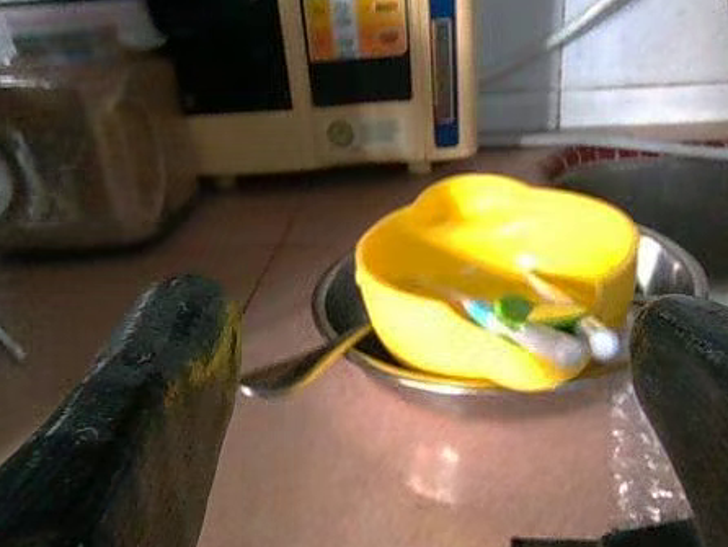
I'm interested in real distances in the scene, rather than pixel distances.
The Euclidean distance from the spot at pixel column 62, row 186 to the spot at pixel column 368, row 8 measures 22.9 centimetres.
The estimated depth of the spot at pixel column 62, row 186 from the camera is 40.8 centimetres.
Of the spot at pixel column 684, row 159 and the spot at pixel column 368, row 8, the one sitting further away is the spot at pixel column 684, row 159.
